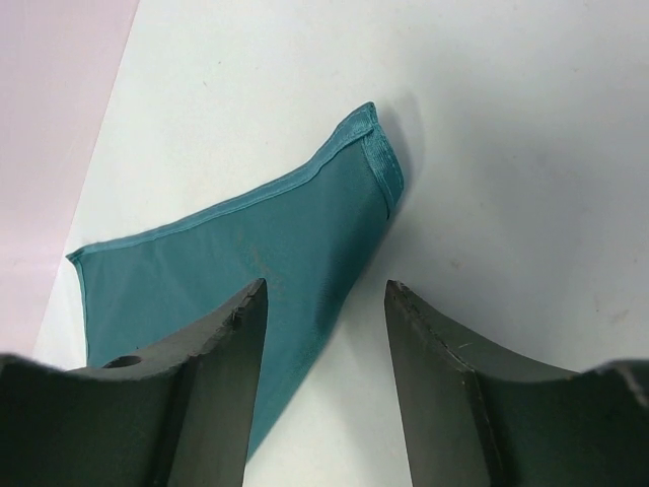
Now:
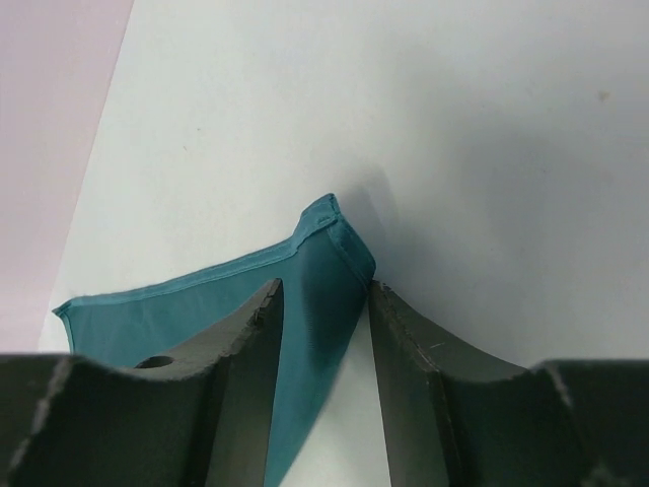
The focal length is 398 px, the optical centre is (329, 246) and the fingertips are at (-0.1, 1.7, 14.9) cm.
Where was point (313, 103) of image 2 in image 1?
[338, 27]
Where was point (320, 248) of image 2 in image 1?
[351, 161]
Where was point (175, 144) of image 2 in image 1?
[195, 79]
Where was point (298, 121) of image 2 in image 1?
[321, 46]
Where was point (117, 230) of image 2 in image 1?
[132, 173]
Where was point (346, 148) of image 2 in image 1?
[371, 70]
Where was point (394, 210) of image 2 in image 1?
[420, 129]
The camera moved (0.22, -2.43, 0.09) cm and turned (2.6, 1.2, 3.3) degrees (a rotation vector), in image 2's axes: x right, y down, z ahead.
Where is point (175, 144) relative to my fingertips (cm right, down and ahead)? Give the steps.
Match in image 1: (195, 79)
Lens distortion: small
Without the rotation = (195, 79) rotated by (-2.6, -1.2, -3.3) degrees = (179, 107)
Shift in y = 107 - 144 = -37 px
Pixels from centre = 107 - 246 = -139 px
Depth = (focal length * move down - pixels from centre * move ahead) / shift = (398 * (-2.43) - (-139) * 0.09) / (-37) = (-967.14 - (-12.51)) / (-37) = -954.63 / (-37) = 25.8 cm
Right of the camera = (x - centre x) * depth / focal length = (175 - 329) * 25.8 / 398 = -10.0 cm
Down from the camera = (y - centre y) * depth / focal length = (144 - 246) * 25.8 / 398 = -6.6 cm
From the fingertips = (right, down, depth) - fingertips = (-10.0, -6.6, 25.8) - (-0.1, 1.7, 14.9) = (-9.9, -8.3, 10.9) cm
Is that point where the fingertips would close? no
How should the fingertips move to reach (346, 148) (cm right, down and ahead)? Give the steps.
Match in image 1: (371, 70)
Lens distortion: small
Without the rotation = (371, 70) rotated by (-2.6, -1.2, -3.3) degrees = (352, 90)
Shift in y = 90 - 148 = -58 px
Pixels from centre = 90 - 246 = -156 px
Depth = (focal length * move down - pixels from centre * move ahead) / shift = (398 * (-2.43) - (-156) * 0.09) / (-58) = (-967.14 - (-14.04)) / (-58) = -953.1 / (-58) = 16.4 cm
Right of the camera = (x - centre x) * depth / focal length = (346 - 329) * 16.4 / 398 = 0.7 cm
Down from the camera = (y - centre y) * depth / focal length = (148 - 246) * 16.4 / 398 = -4.0 cm
From the fingertips = (right, down, depth) - fingertips = (0.7, -4.0, 16.4) - (-0.1, 1.7, 14.9) = (0.8, -5.7, 1.5) cm
Is that point where the fingertips would close? no
